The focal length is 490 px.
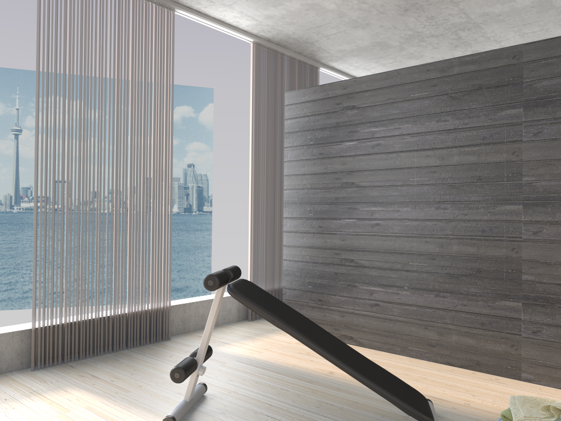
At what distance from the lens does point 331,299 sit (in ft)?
13.2

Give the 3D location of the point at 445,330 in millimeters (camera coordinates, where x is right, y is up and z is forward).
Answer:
(1155, -841, 3396)

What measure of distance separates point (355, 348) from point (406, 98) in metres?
1.95

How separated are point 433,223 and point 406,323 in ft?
2.50

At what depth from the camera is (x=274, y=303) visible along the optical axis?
2503 mm

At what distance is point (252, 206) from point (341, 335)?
1.51m

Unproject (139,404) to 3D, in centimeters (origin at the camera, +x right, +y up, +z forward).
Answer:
(-76, -105, 264)

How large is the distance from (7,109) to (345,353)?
107 feet

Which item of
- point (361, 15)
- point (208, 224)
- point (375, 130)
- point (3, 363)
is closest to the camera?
point (3, 363)

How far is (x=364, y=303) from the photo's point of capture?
382 cm

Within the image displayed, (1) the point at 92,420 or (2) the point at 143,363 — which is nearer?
(1) the point at 92,420

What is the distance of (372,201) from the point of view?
149 inches

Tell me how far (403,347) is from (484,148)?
1.54 metres

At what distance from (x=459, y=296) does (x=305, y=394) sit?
1.30 metres

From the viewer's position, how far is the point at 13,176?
2960 centimetres

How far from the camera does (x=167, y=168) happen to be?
399 centimetres

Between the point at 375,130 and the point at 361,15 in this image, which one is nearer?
the point at 375,130

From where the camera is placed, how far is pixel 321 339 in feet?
7.84

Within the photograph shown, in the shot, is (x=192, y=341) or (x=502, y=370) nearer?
(x=502, y=370)

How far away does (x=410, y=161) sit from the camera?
141 inches

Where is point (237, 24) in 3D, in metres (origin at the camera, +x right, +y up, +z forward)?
(-0.39, 1.69, 4.44)

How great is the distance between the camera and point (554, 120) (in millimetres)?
2976

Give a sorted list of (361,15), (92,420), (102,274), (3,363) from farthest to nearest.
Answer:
(361,15)
(102,274)
(3,363)
(92,420)
